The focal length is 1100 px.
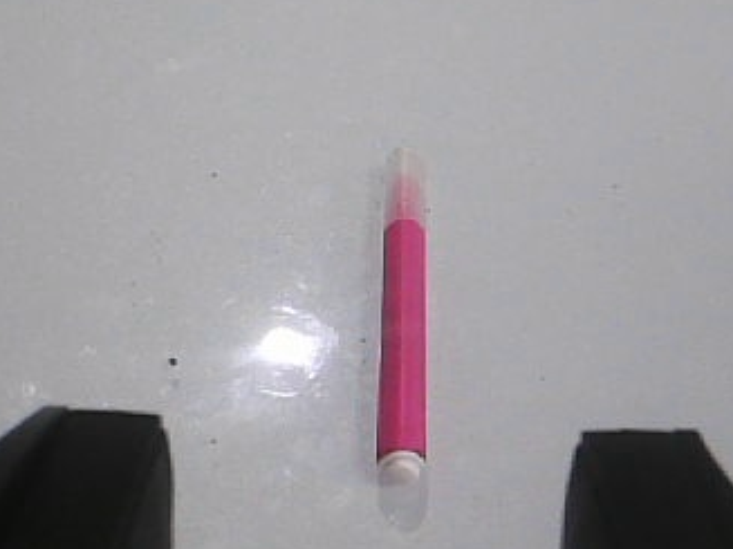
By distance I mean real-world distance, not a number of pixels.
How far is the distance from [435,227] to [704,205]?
105mm

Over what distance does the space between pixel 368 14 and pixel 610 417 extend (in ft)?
0.701

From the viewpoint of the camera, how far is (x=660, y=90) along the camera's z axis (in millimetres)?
457

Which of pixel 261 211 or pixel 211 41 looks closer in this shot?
pixel 261 211

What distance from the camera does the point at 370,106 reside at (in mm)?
451

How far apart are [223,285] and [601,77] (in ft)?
0.609

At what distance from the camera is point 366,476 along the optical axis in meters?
0.357

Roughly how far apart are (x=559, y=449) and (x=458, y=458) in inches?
1.32

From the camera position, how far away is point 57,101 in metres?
0.449

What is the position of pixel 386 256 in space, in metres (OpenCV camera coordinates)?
(0.007, -0.006, 0.395)

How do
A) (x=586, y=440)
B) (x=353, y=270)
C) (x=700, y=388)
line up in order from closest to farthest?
(x=586, y=440)
(x=700, y=388)
(x=353, y=270)

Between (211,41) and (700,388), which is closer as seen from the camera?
(700,388)

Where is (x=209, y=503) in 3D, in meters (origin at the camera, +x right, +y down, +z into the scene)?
(-0.049, 0.072, 0.351)

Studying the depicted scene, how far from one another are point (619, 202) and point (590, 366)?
7.6cm

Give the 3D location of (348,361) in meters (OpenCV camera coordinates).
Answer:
(-0.006, 0.030, 0.381)

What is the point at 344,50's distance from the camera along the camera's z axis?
0.469 metres

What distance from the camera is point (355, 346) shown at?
0.385 meters

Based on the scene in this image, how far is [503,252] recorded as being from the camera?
40.9cm

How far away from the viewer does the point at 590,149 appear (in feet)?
1.438

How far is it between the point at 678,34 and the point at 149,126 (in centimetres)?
23.1

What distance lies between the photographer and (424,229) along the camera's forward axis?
403mm

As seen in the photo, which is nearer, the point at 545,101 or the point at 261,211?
the point at 261,211

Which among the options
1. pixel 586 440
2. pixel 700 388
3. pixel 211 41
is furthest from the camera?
pixel 211 41
